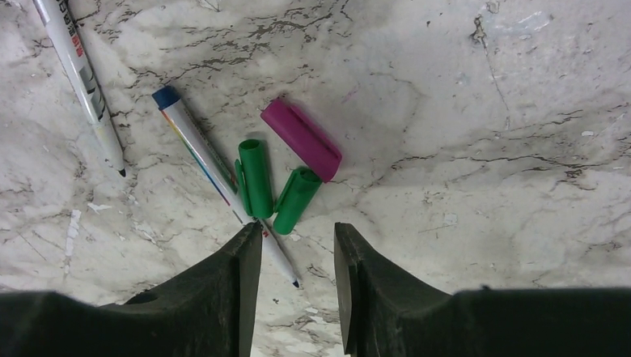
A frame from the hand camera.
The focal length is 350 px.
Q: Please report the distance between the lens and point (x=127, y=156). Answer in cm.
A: Its depth is about 19.1 centimetres.
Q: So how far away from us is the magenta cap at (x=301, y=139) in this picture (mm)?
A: Looks like 150 millimetres.
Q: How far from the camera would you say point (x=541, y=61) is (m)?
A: It's 0.121 metres away.
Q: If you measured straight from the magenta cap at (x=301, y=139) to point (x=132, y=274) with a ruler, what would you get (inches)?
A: It comes to 7.6 inches.
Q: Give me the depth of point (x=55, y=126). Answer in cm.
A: 19.0 centimetres from the camera.
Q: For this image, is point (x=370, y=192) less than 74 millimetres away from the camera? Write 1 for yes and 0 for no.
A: 0
